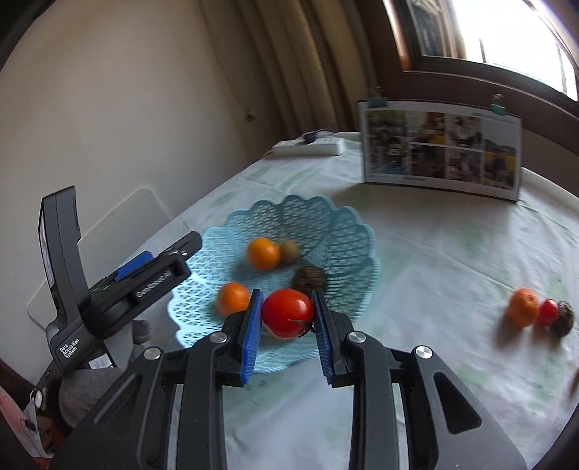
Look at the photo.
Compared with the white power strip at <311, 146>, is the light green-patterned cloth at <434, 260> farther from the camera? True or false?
false

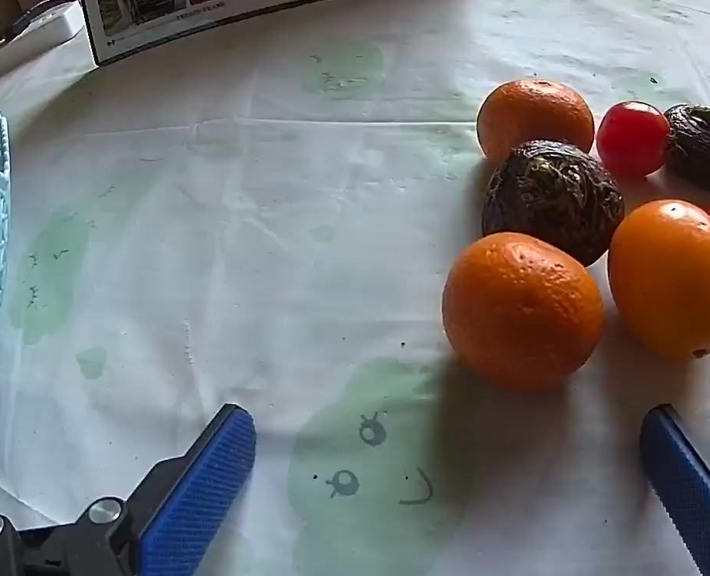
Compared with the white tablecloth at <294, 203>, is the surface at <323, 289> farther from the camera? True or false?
false

